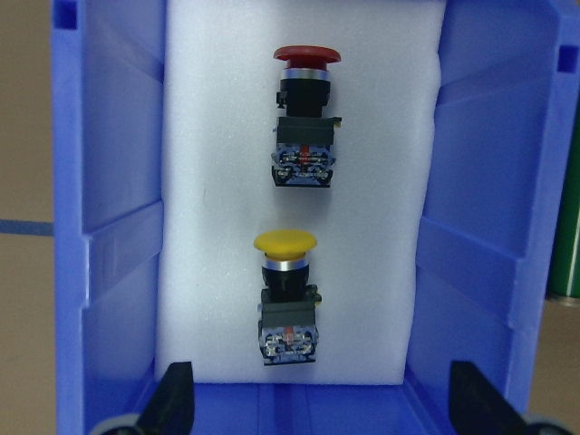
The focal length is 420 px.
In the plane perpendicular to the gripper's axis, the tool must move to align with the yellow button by 0.7 inches left and 1.3 inches up.
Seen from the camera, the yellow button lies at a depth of 9.8 inches.
